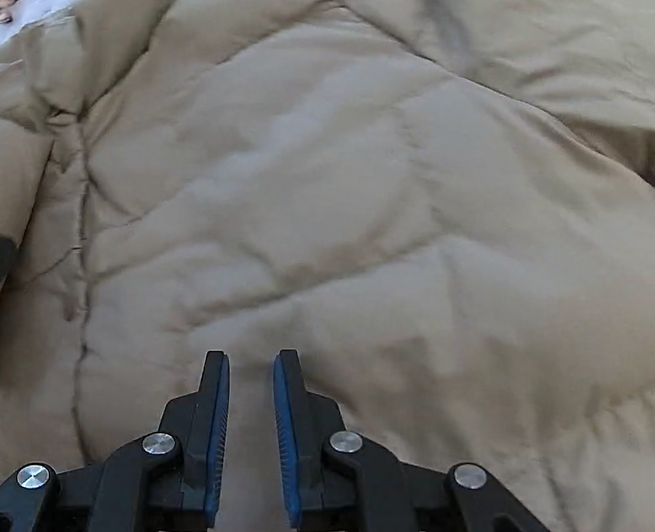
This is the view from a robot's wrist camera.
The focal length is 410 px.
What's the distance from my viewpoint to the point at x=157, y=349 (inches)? 5.8
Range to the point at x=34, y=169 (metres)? 0.185
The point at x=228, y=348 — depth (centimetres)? 14.0
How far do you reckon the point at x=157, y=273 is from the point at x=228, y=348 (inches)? 1.9
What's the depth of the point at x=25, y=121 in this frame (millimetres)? 209
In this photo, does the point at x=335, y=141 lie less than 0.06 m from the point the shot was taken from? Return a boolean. false
